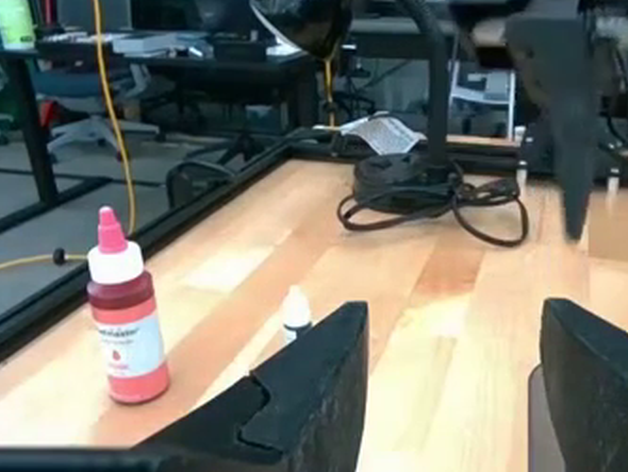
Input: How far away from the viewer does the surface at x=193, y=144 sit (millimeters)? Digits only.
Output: 4012
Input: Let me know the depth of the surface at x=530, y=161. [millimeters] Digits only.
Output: 728
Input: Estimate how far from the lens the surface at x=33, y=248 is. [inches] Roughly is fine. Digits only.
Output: 105
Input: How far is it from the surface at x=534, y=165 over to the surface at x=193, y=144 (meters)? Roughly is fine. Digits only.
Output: 3.48
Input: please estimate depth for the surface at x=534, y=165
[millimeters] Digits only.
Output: 726
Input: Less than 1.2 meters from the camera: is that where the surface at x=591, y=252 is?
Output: yes
